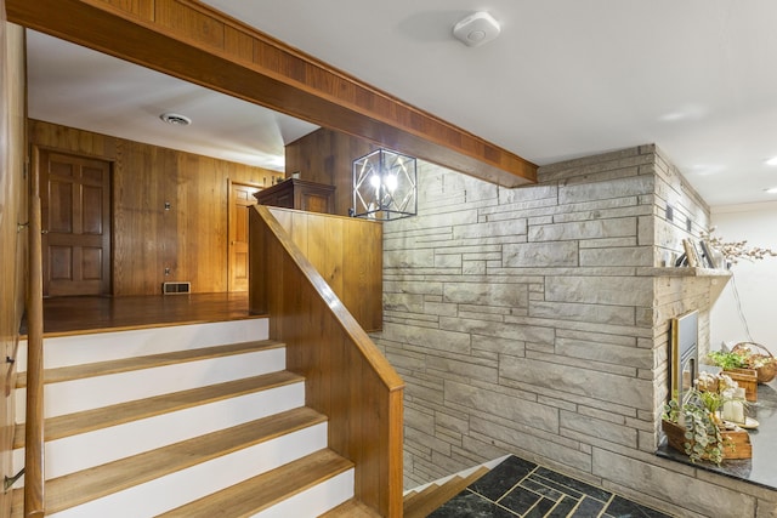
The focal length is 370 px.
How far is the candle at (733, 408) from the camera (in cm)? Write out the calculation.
Edge pixels: (736, 388), (736, 424)
Real size ≈ 27.2 cm
Size in pixels = 424 − 388 = 36 px
Depth = focal length × real size / size in pixels = 370 × 27.2 / 36 = 279.6 cm
